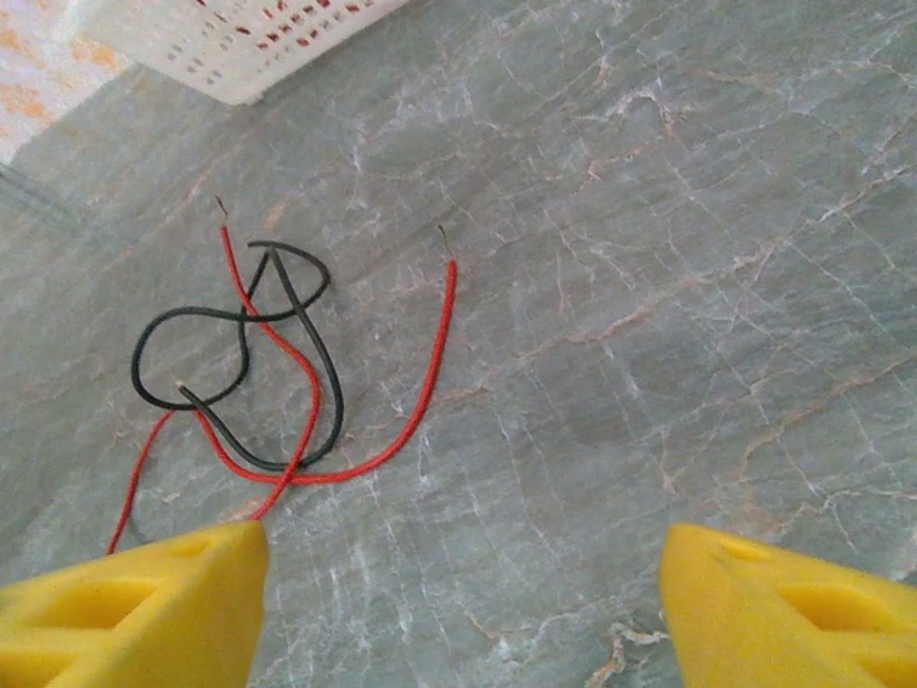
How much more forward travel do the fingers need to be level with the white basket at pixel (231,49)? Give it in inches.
12.8 in
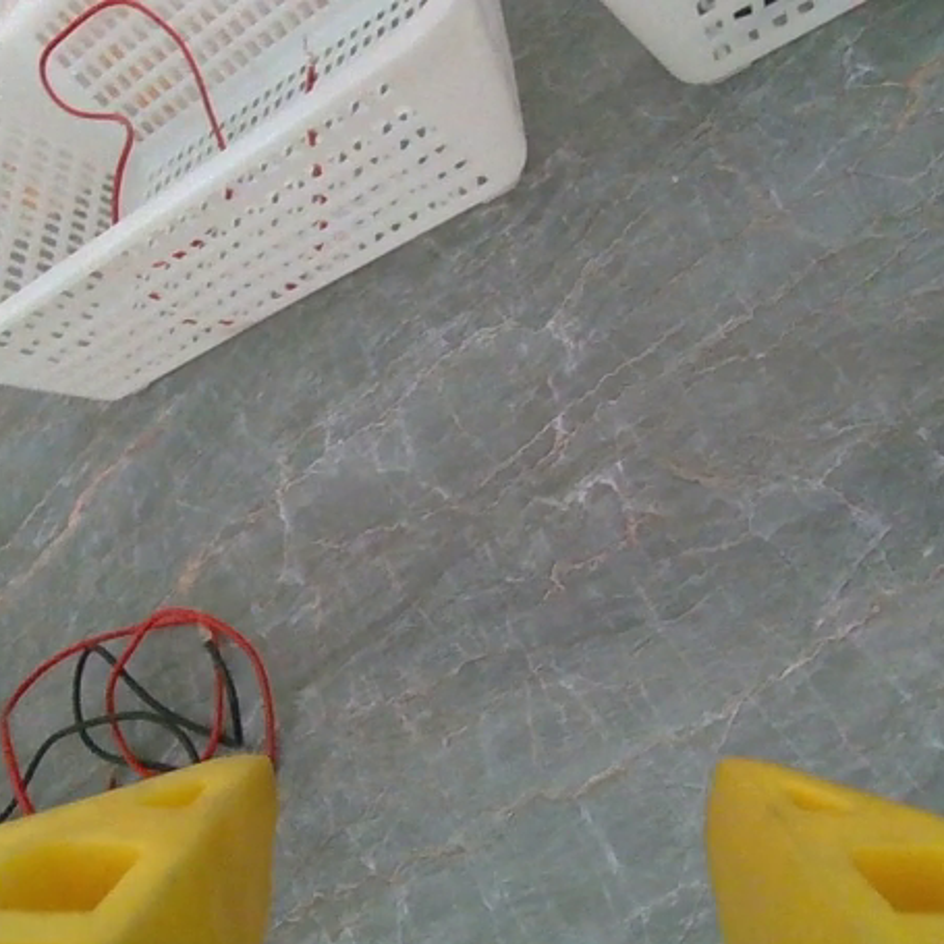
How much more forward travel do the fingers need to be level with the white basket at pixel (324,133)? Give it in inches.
9.2 in
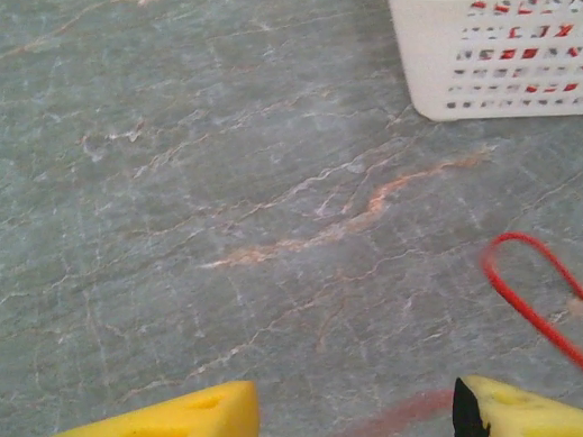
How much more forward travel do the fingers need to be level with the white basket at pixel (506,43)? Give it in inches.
6.1 in
